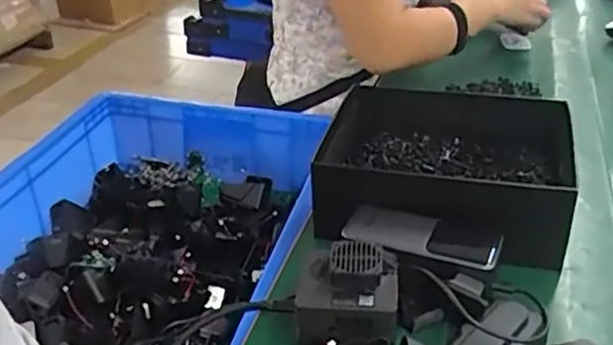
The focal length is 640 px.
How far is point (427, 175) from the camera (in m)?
0.622
